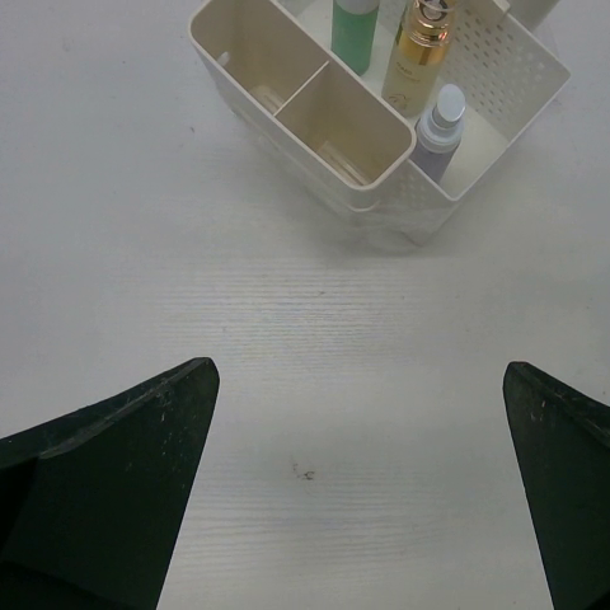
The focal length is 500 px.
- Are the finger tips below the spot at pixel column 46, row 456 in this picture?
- No.
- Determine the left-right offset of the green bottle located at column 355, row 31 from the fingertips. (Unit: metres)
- About 0.012 metres left, I think.
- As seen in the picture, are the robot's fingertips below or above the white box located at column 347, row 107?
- The robot's fingertips appear below the white box located at column 347, row 107 in the picture.
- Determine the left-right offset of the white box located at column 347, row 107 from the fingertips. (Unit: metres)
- About 0.013 metres left, I think.
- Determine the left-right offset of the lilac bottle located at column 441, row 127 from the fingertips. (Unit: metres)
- About 0.042 metres right, I think.
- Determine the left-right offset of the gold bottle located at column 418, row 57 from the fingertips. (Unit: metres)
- About 0.030 metres right, I think.
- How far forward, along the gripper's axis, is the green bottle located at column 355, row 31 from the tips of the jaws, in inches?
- Something like 11.1 inches.
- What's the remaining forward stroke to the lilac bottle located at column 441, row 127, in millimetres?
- About 190 millimetres along the axis.
